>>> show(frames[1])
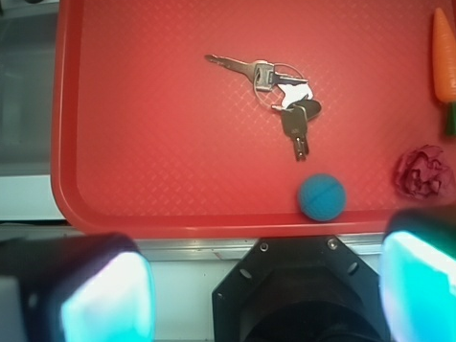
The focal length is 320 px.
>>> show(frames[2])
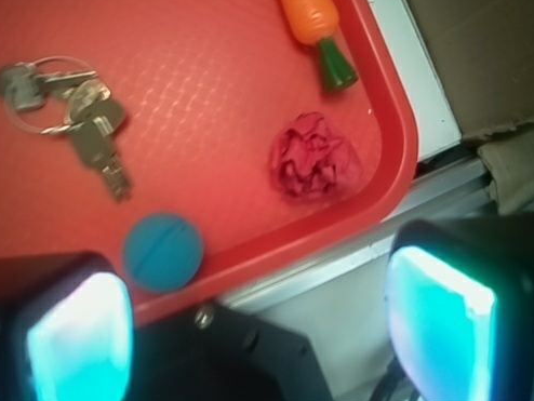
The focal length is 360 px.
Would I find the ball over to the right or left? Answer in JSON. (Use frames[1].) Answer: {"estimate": "right"}
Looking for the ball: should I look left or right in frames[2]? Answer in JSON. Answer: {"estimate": "left"}
